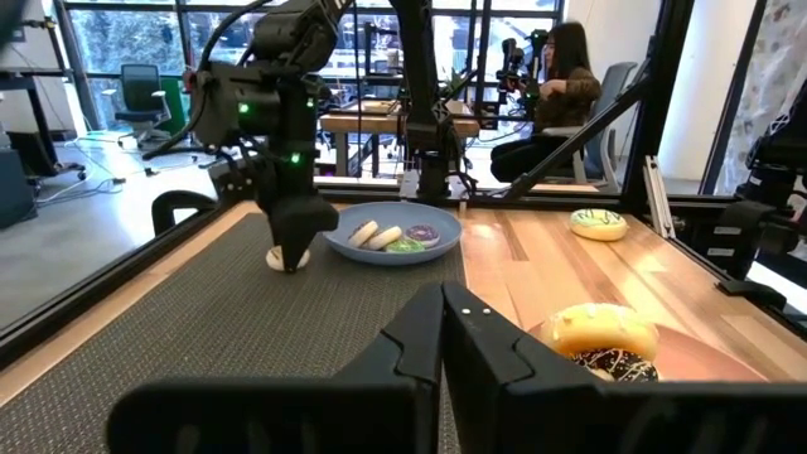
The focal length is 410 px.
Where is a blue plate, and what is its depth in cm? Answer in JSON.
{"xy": [405, 215], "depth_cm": 67.6}
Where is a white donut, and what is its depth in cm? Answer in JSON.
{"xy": [598, 225], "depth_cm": 63.8}
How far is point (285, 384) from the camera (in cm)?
3.6
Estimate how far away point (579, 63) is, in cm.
228.4
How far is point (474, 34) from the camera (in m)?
3.551
